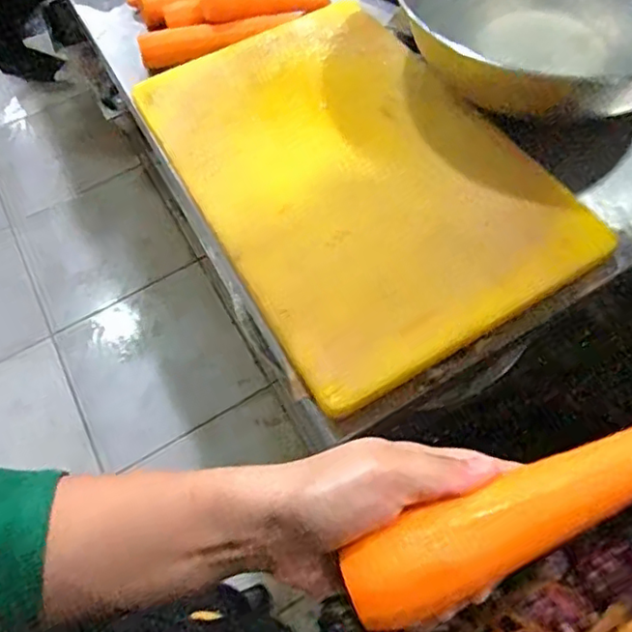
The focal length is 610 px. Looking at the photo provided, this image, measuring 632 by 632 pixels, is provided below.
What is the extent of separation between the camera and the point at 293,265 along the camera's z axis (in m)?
0.542

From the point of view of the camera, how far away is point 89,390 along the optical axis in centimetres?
162.2

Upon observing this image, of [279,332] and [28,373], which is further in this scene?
[28,373]

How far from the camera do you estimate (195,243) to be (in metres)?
1.566

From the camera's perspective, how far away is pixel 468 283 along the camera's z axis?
528 mm

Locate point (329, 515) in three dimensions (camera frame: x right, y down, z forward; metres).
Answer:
(0.006, 0.089, 0.286)

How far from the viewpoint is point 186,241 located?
1.576 meters

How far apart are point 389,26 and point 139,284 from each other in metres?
1.103

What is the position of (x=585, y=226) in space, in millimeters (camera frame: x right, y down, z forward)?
(245, -82, 548)

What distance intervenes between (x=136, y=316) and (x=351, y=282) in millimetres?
1195

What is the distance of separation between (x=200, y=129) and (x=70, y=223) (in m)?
1.270

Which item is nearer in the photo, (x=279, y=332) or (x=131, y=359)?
(x=279, y=332)

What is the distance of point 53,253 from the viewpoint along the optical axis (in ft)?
5.692

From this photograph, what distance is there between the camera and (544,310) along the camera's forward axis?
21.58 inches

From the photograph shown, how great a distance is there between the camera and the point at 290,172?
1.942ft

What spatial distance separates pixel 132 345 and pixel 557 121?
1.290 meters

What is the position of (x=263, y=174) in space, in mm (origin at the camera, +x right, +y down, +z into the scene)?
(-52, -142, 593)

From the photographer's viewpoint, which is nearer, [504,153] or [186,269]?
[504,153]

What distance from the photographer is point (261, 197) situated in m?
0.578

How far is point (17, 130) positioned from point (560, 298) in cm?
195.2

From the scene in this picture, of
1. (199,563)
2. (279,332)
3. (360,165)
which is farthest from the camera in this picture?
(360,165)

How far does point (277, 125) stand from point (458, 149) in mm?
187

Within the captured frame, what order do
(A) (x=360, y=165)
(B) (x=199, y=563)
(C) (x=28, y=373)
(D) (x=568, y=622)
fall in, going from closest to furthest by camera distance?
1. (B) (x=199, y=563)
2. (A) (x=360, y=165)
3. (D) (x=568, y=622)
4. (C) (x=28, y=373)
